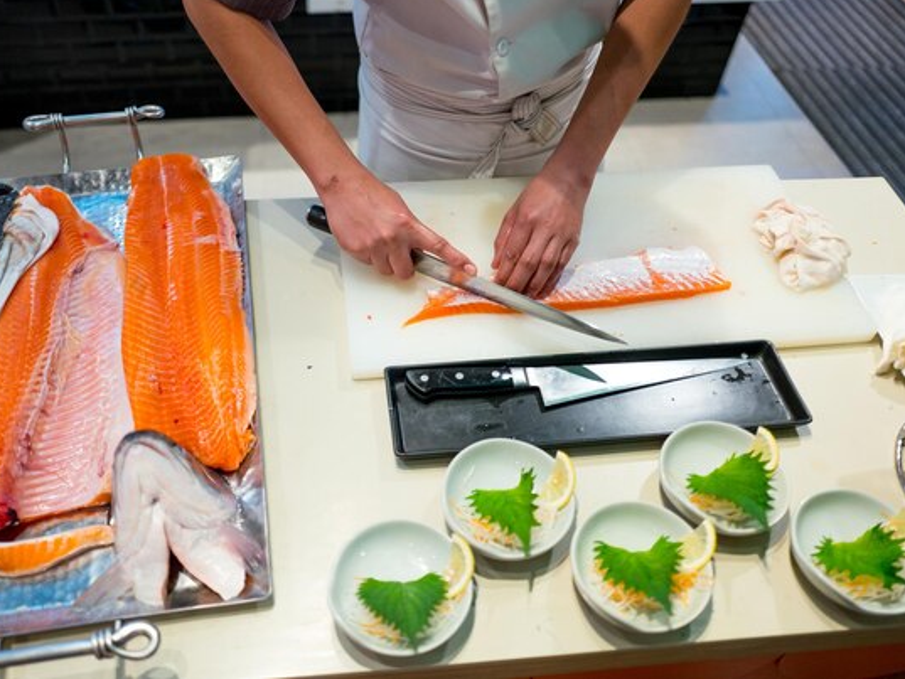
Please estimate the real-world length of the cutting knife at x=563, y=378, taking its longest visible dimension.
~0.312 m
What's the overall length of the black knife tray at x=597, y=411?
~0.366 m
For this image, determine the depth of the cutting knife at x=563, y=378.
~1.025 m
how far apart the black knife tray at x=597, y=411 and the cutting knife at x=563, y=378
~0.046 m
